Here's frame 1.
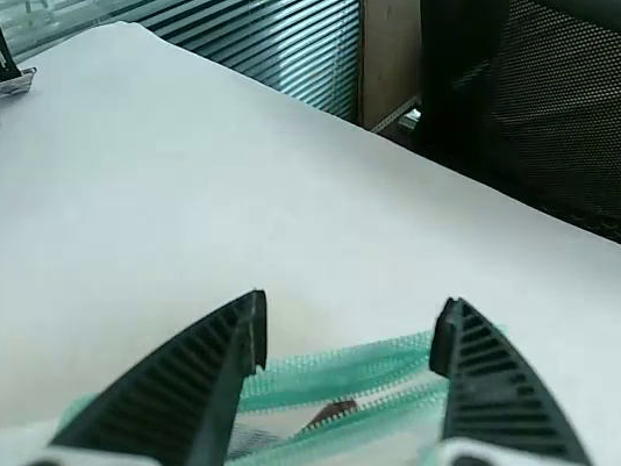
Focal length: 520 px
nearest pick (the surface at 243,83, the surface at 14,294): The surface at 14,294
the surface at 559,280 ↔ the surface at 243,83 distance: 41 cm
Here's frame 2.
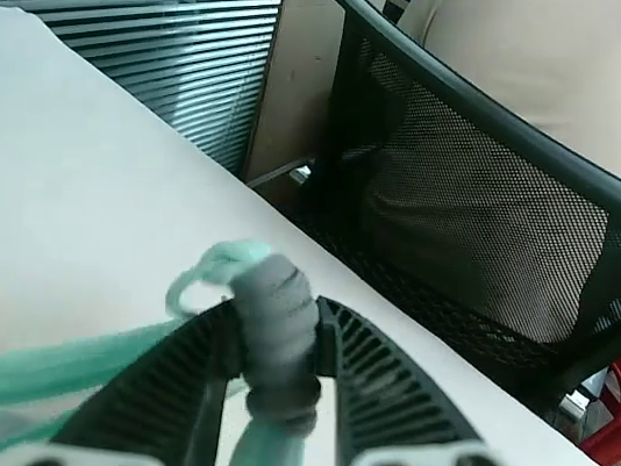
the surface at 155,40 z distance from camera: 96 cm
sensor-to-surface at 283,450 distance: 14 cm
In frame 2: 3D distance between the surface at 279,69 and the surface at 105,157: 67 cm
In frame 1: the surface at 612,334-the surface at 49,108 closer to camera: The surface at 612,334
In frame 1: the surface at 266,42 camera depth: 105 cm
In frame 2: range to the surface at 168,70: 102 cm
